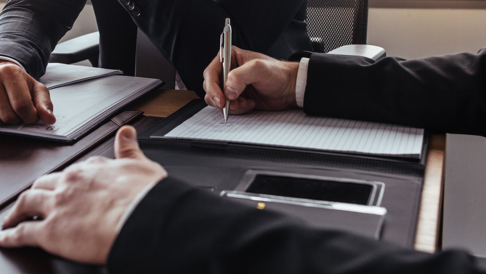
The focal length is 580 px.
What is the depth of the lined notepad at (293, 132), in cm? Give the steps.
Edges: (184, 120), (423, 142)
Physical span ≈ 35.1 cm
Span in pixels = √((423 − 184)² + (142 − 120)²) = 240 px
Depth = focal length × physical span ÷ span in pixels = 580 × 35.1 ÷ 240 = 84.8 cm
